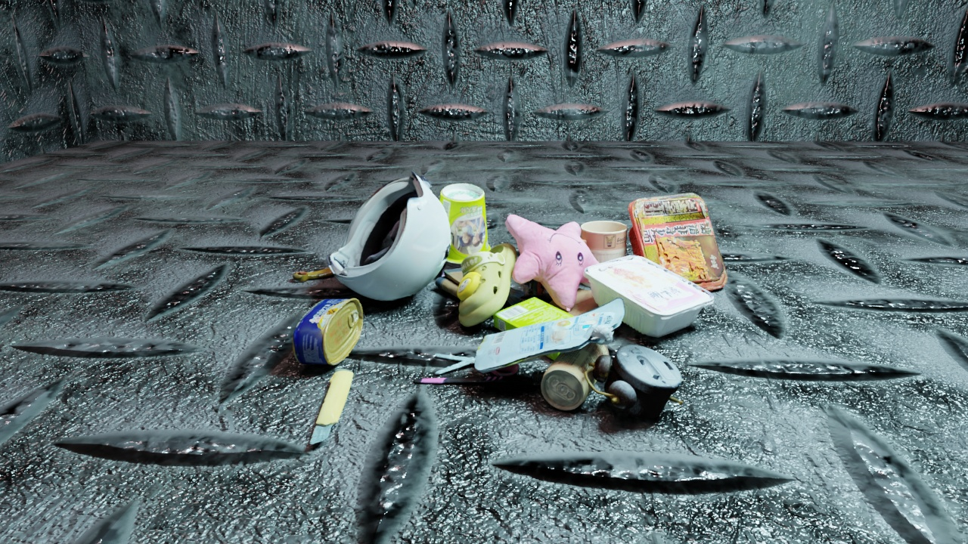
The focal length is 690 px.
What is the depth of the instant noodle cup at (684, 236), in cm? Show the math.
Endpoints: (630, 243), (717, 243)
Actual size ≈ 15.5 cm
Size in pixels = 717 − 630 = 87 px
Depth = focal length × actual size ÷ size in pixels = 690 × 15.5 ÷ 87 = 122.9 cm
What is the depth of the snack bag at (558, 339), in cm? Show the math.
Endpoints: (474, 360), (623, 317)
Actual size ≈ 19.8 cm
Size in pixels = √((623 − 474)² + (360 − 317)²) = 155 px
Depth = focal length × actual size ÷ size in pixels = 690 × 19.8 ÷ 155 = 88.1 cm
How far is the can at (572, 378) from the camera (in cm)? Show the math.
Endpoints: (591, 343), (560, 410)
Actual size ≈ 9.3 cm
Size in pixels = √((591 − 560)² + (410 − 343)²) = 74 px
Depth = focal length × actual size ÷ size in pixels = 690 × 9.3 ÷ 74 = 86.7 cm
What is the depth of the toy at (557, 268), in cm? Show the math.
Endpoints: (568, 222), (568, 311)
Actual size ≈ 14.7 cm
Size in pixels = 311 − 222 = 89 px
Depth = focal length × actual size ÷ size in pixels = 690 × 14.7 ÷ 89 = 114.0 cm
